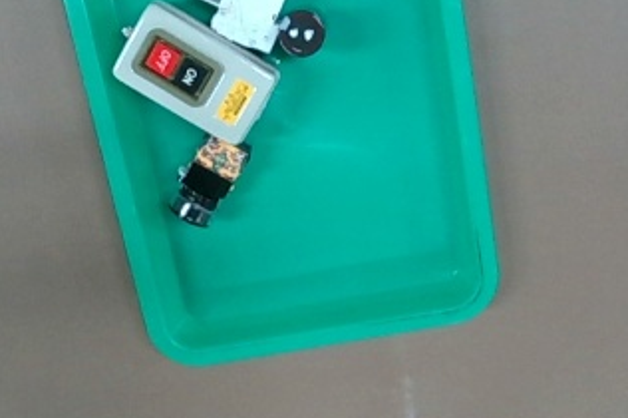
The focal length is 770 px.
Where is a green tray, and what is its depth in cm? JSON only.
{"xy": [334, 267], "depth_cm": 59.1}
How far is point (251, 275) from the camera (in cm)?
59.2
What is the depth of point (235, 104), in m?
0.51
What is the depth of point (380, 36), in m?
0.55
